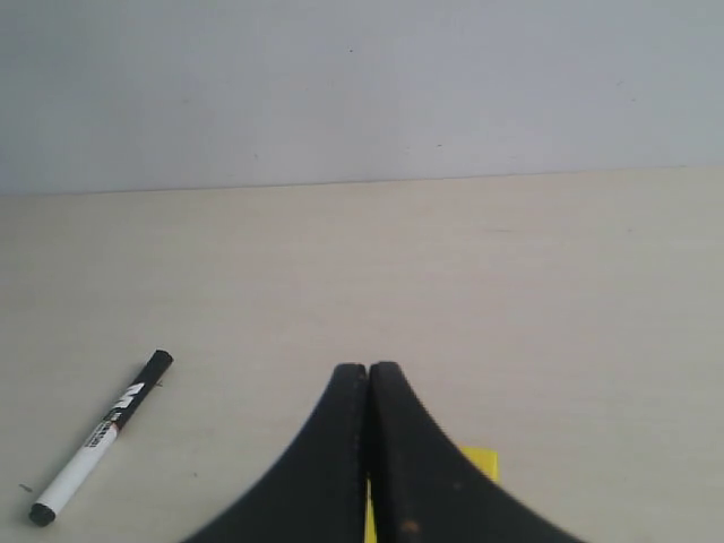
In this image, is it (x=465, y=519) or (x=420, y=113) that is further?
(x=420, y=113)

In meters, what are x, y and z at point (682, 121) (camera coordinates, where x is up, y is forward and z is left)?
(0.126, 0.556, -0.318)

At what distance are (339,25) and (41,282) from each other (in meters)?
0.40

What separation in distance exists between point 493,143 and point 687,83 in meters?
0.19

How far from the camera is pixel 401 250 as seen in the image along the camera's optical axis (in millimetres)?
523

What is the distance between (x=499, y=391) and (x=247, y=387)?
0.17 m

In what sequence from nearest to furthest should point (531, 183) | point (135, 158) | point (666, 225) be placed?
1. point (666, 225)
2. point (531, 183)
3. point (135, 158)

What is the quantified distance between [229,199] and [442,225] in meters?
0.28

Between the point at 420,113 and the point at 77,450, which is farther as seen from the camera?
the point at 420,113

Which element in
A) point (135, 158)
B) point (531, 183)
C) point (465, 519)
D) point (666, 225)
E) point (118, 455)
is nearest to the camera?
point (465, 519)

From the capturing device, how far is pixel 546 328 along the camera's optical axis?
0.40 m

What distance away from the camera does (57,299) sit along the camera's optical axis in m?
0.54

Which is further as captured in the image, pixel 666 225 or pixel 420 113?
pixel 420 113

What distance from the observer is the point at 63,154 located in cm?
73.8

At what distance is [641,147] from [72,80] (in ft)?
2.12

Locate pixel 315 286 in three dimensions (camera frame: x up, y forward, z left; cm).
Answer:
(-3.3, 49.3, 4.0)

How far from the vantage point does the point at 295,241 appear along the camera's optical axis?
568 millimetres

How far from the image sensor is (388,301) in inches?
18.07

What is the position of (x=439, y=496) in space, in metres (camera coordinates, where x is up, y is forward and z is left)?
(-0.031, 0.070, -0.010)

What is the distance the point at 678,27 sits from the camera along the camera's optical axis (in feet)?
1.70

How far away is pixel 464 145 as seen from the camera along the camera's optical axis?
0.61 meters

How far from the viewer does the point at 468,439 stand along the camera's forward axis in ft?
1.07

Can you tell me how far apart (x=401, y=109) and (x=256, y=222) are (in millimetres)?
202
